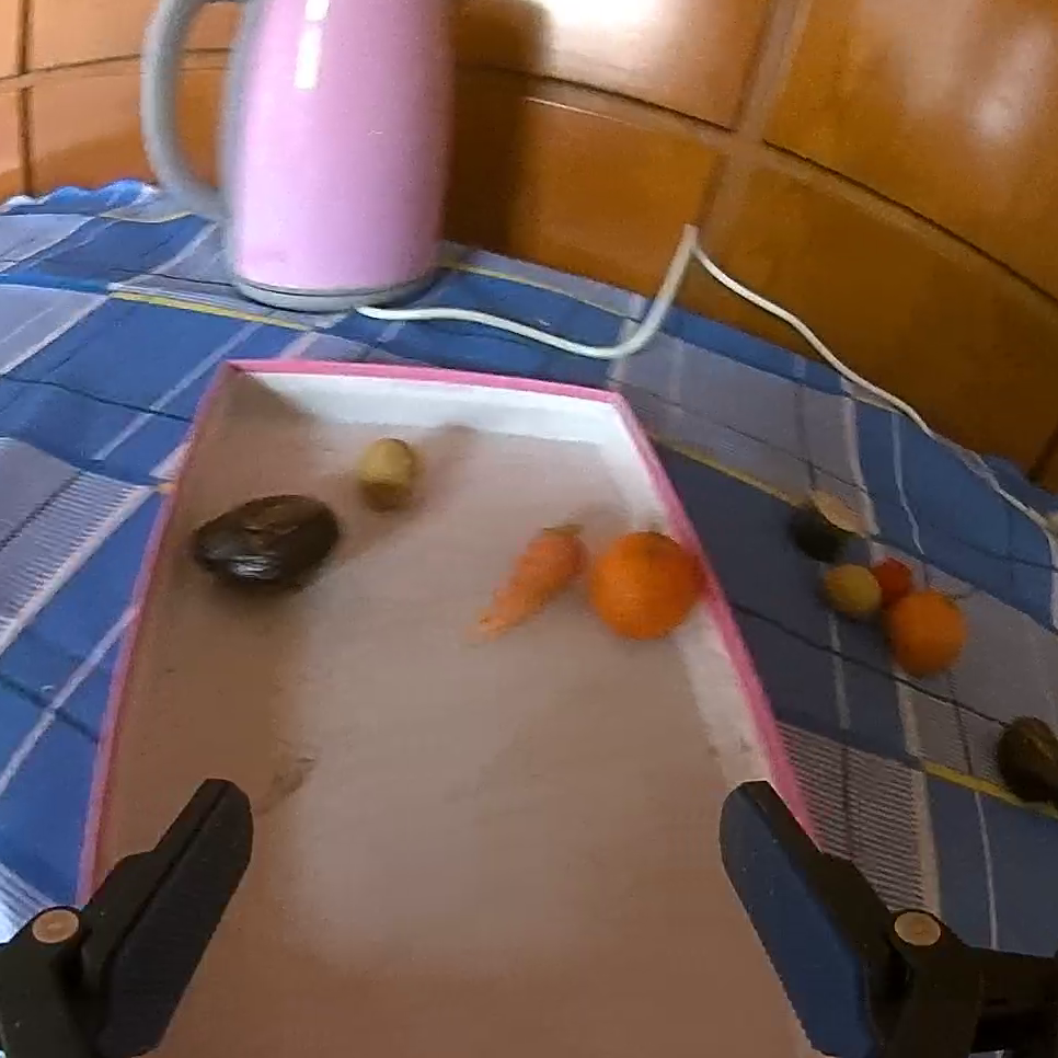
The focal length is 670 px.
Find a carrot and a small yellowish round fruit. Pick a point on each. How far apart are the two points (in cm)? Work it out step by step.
Carrot: pixel (548, 564), depth ≈ 24.2 cm
Small yellowish round fruit: pixel (390, 461), depth ≈ 25.9 cm
Gap in the image plane ≈ 7.3 cm
Depth gap = 25.9 − 24.2 = 1.7 cm
Total distance = √(gap in the image plane² + depth gap²) = √(7.3² + 1.7²) = 7.5 cm
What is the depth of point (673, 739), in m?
0.220
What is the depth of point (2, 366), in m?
0.319
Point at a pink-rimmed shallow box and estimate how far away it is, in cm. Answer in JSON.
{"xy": [487, 965], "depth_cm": 16.0}
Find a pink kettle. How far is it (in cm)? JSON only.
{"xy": [335, 94], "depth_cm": 29.4}
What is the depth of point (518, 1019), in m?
0.151
